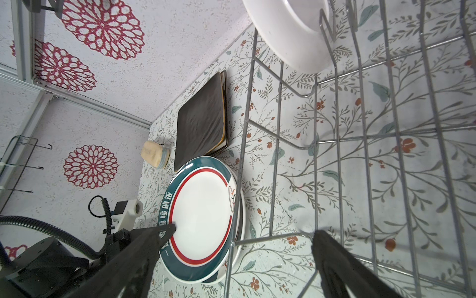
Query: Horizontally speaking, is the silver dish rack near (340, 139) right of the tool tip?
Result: Yes.
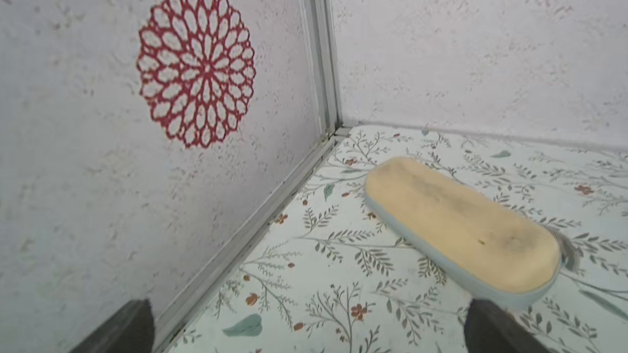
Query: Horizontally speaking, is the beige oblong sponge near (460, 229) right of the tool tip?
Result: Yes.
